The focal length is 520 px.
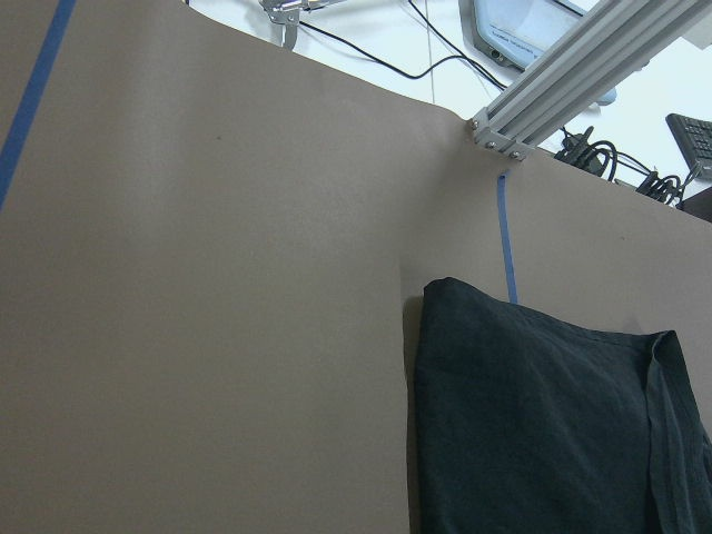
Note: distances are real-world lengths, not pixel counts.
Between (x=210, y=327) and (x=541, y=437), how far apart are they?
0.26 metres

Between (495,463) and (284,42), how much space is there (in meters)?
0.48

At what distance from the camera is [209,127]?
15.25 inches

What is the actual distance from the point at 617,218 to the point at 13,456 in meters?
0.61

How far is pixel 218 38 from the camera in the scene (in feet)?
1.39

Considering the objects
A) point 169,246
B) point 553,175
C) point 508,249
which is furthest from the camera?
point 553,175

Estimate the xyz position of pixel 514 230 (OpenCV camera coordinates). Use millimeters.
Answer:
(155, -39, 509)

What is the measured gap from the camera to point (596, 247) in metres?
0.56

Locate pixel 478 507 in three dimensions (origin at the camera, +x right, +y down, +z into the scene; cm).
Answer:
(8.5, 16.5, 35.8)

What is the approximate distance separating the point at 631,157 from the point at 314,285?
753 mm

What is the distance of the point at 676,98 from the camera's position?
1.10m

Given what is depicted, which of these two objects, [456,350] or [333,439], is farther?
[456,350]

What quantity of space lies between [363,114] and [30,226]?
0.934 feet

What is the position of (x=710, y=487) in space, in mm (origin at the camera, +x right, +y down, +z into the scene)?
(325, 200, 472)

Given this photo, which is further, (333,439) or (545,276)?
(545,276)

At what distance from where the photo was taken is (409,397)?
0.38 m

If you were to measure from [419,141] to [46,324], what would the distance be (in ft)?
1.14

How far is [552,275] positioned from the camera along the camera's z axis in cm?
51.1

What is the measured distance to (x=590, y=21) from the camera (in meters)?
0.41

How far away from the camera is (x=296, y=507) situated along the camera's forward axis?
1.025 feet

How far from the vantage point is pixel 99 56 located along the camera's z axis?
36.7cm

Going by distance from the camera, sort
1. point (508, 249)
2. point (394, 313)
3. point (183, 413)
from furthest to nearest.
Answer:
1. point (508, 249)
2. point (394, 313)
3. point (183, 413)
